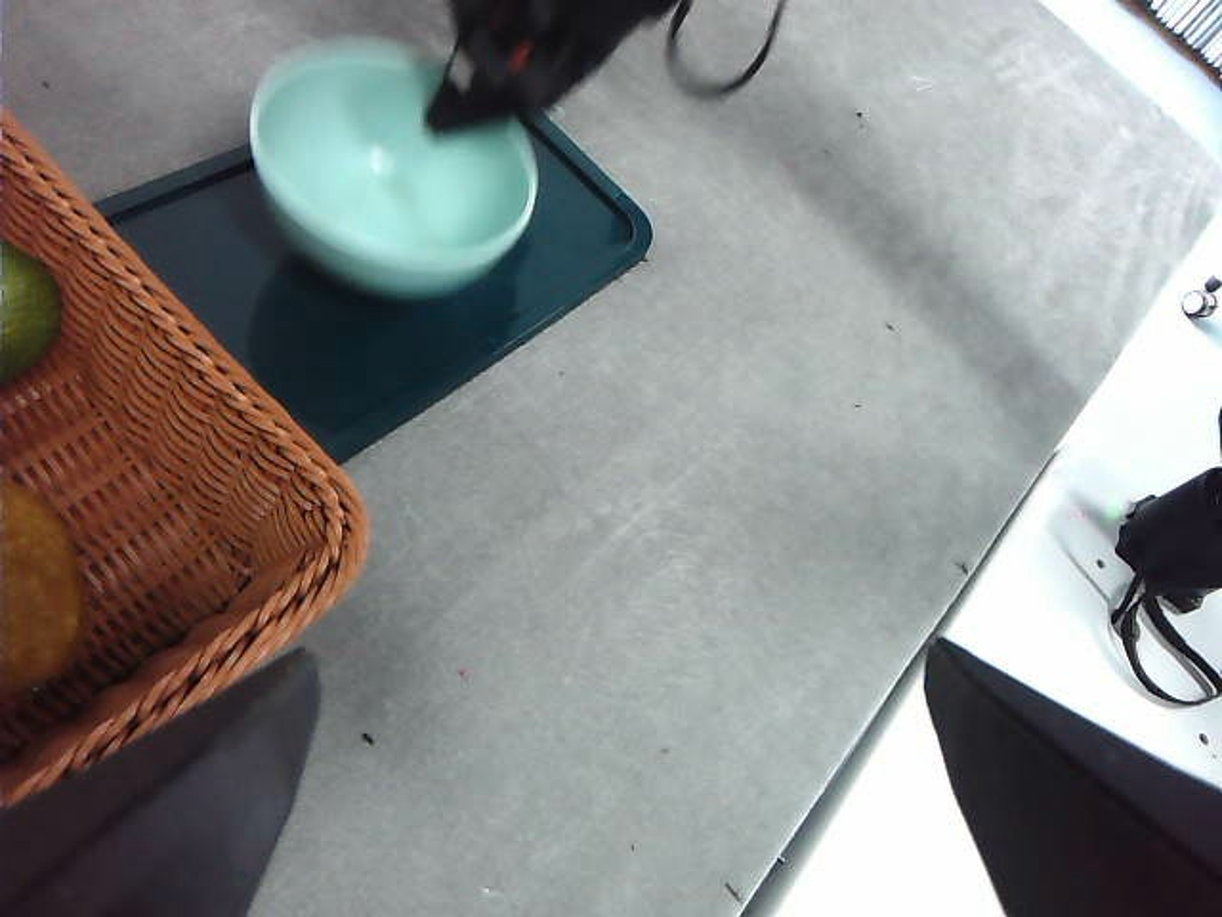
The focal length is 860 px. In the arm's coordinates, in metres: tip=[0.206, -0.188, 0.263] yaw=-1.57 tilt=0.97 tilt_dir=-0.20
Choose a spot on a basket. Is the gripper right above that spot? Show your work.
Basket: at (174, 497)
Spot straight below the gripper: (443, 893)
Gap right in the image ≈ -0.122 m
Gap up in the image ≈ 0.133 m
Image right, in the arm's axes = (cos(yaw), sin(yaw)) = (cos(-1.57), sin(-1.57)) = (0.001, -1.000)
Image up, in the arm's axes = (-sin(yaw), cos(yaw)) = (1.000, 0.001)
Move = gap right × image right + gap up × image up = -0.122 × (0.001, -1.000) + 0.133 × (1.000, 0.001) = (0.133, 0.122) m
Target = tip + move = (0.206, -0.188) + (0.133, 0.122) = (0.339, -0.066) m
Length of the move = √(0.133² + 0.122²) = 0.180 m
Lined up (within 0.02 m)? 0.180 ≥ 0.02, so no
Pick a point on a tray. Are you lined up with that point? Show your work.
Tray: at (575, 230)
Spot straight below the gripper: (443, 893)
Gap right in the image ≈ 0.034 m
Gap up in the image ≈ 0.335 m
Image right, in the arm's axes = (cos(yaw), sin(yaw)) = (cos(-1.57), sin(-1.57)) = (0.001, -1.000)
Image up, in the arm's axes = (-sin(yaw), cos(yaw)) = (1.000, 0.001)
Move = gap right × image right + gap up × image up = 0.034 × (0.001, -1.000) + 0.335 × (1.000, 0.001) = (0.335, -0.034) m
Target = tip + move = (0.206, -0.188) + (0.335, -0.034) = (0.541, -0.222) m
Length of the move = √(0.335² + (-0.034)²) = 0.337 m
Lined up (within 0.02 m)? 0.337 ≥ 0.02, so no
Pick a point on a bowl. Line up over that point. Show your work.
Bowl: at (392, 172)
Spot straight below the gripper: (443, 893)
Gap right in the image ≈ -0.066 m
Gap up in the image ≈ 0.313 m
Image right, in the arm's axes = (cos(yaw), sin(yaw)) = (cos(-1.57), sin(-1.57)) = (0.001, -1.000)
Image up, in the arm's axes = (-sin(yaw), cos(yaw)) = (1.000, 0.001)
Move = gap right × image right + gap up × image up = -0.066 × (0.001, -1.000) + 0.313 × (1.000, 0.001) = (0.313, 0.066) m
Target = tip + move = (0.206, -0.188) + (0.313, 0.066) = (0.519, -0.122) m
Length of the move = √(0.313² + 0.066²) = 0.320 m
Already lined up (within 0.02 m)? 0.320 ≥ 0.02, so no
